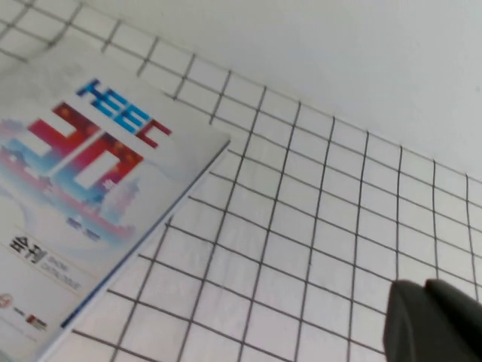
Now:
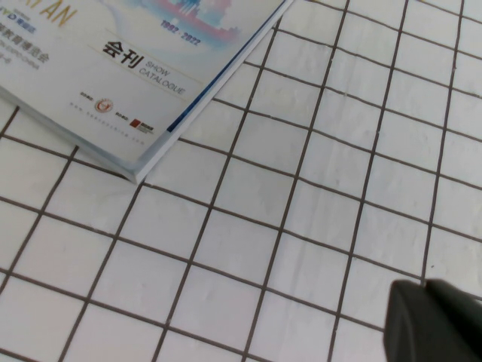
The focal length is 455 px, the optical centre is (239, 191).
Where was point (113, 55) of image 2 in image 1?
[18, 250]
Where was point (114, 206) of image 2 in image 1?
out of view
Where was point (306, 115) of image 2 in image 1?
[187, 307]
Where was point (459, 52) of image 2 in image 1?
[314, 250]
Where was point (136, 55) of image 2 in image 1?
[40, 250]
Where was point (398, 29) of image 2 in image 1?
[266, 229]
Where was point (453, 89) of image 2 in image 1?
[308, 283]
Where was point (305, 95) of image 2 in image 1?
[188, 287]
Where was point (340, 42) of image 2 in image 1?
[219, 239]
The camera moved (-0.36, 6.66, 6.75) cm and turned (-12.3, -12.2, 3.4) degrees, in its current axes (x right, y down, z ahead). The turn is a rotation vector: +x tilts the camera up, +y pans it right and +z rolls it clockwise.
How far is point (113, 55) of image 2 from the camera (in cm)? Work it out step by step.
Match in image 1: (18, 250)
Lens distortion: small
Without the rotation = (18, 250) rotated by (12.3, 12.2, -3.4) degrees = (130, 160)
Shift in y = 160 - 55 = 105 px
Pixels from centre = 160 - 191 = -31 px
Depth = (focal length * move down - pixels from centre * move ahead) / shift = (455 * 6.66 - (-31) * 6.75) / 105 = (3030.3 - (-209.25)) / 105 = 3239.55 / 105 = 30.9 cm
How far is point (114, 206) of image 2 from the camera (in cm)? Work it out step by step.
Match in image 1: out of view, so can't triangulate
Depth by eye ≈ 28.3 cm
